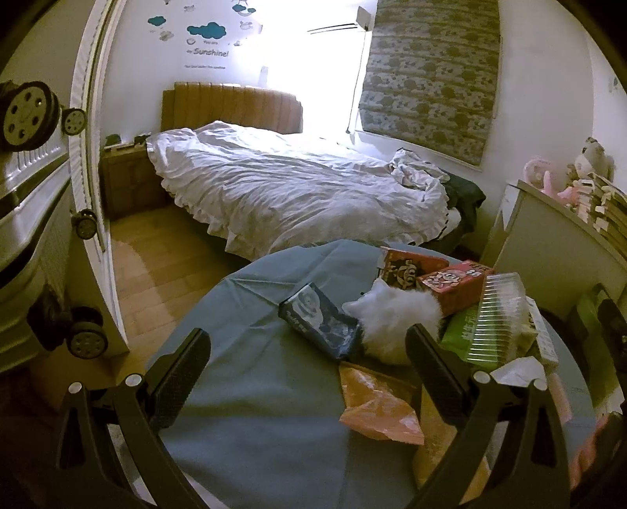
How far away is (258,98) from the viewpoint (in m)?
2.008

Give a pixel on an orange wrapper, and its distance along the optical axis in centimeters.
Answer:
[376, 407], 13.4 centimeters

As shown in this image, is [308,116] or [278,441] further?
[308,116]

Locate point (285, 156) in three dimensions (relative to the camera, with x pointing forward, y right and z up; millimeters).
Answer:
(1583, -165, 743)

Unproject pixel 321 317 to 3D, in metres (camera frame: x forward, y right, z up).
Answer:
(0.210, 0.012, -0.049)

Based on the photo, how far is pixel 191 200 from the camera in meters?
1.078

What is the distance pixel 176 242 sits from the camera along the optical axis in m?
1.267

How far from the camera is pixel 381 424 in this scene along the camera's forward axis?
0.124m

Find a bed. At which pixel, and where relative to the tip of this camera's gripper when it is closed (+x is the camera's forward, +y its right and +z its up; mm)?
(297, 188), offset (688, -38, 290)

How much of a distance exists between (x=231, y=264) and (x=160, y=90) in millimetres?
1737

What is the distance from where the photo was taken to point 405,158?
61.60 inches

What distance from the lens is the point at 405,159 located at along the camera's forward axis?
1545 mm

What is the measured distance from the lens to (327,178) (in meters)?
1.257

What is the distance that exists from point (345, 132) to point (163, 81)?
184.1 centimetres

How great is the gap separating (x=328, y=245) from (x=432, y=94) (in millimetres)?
2006

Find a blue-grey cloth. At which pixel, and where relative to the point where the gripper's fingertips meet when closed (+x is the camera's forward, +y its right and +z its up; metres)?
(242, 391), offset (0.020, -0.047, -0.058)

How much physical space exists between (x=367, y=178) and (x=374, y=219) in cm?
91.9

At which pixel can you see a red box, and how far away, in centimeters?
[456, 286], 20.8 centimeters

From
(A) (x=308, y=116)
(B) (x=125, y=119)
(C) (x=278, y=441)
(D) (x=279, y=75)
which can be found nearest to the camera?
(C) (x=278, y=441)

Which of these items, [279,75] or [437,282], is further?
[279,75]

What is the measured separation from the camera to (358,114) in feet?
6.527

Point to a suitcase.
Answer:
(31, 204)

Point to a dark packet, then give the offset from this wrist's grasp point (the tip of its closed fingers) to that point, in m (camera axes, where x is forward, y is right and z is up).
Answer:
(319, 321), offset (0.074, 0.010, -0.017)
